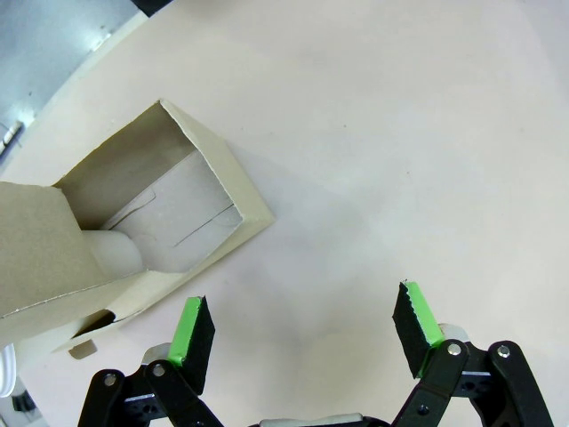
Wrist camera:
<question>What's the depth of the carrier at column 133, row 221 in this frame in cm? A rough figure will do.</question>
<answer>26 centimeters</answer>
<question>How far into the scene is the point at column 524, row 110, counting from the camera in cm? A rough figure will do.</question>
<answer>21 centimeters</answer>
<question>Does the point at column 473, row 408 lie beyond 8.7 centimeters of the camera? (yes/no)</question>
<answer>yes</answer>
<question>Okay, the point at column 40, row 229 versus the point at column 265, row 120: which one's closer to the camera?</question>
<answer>the point at column 40, row 229</answer>
